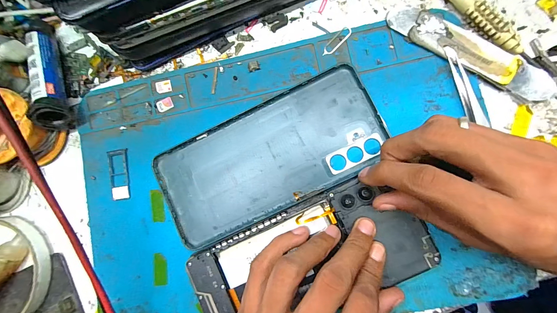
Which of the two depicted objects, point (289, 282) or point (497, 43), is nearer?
point (289, 282)

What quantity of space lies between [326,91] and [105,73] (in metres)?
0.175

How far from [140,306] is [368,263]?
167mm

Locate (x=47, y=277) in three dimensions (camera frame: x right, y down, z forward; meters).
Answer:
(-0.176, 0.092, 0.188)

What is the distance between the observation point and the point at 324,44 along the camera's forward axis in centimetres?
18.3

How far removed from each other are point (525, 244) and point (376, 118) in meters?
0.101

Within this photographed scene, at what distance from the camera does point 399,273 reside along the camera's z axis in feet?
0.521

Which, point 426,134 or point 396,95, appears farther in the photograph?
point 396,95

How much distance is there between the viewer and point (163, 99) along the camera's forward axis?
19.3 centimetres

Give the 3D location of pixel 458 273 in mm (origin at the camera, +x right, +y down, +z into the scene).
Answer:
(117, 77, 162)

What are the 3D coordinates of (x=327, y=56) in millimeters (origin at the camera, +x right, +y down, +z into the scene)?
(36, -74, 182)

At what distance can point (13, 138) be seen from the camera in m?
0.116

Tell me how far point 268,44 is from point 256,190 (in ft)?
0.364

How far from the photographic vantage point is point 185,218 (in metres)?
0.182

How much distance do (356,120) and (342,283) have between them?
0.105m

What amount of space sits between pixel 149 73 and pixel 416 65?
0.203m

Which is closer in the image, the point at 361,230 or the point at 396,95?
the point at 361,230

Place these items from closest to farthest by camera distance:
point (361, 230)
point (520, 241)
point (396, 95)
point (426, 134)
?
1. point (520, 241)
2. point (426, 134)
3. point (361, 230)
4. point (396, 95)

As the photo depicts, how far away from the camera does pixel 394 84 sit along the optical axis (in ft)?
0.578

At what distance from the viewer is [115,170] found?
192 mm

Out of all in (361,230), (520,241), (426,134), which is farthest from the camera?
(361,230)

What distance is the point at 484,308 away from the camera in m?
0.982

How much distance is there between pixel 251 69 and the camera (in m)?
0.186
